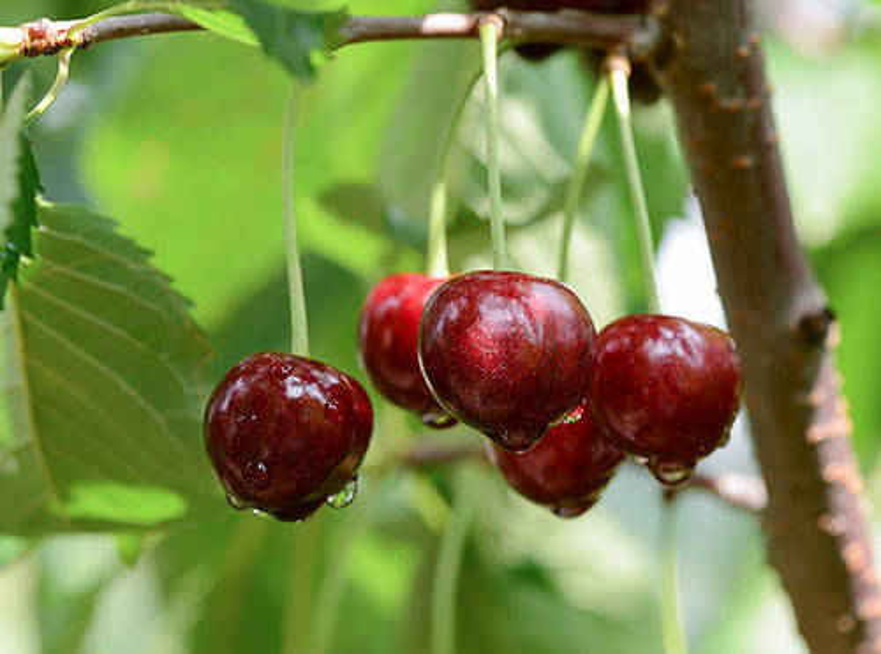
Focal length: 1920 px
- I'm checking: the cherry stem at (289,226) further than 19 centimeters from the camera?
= Yes
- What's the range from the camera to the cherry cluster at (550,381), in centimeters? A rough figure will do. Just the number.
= 25
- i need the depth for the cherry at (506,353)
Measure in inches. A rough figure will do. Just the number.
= 10
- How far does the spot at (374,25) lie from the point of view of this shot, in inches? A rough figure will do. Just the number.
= 11
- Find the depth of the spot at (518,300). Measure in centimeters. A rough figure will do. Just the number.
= 25
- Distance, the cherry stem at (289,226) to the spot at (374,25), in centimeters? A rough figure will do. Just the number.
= 3
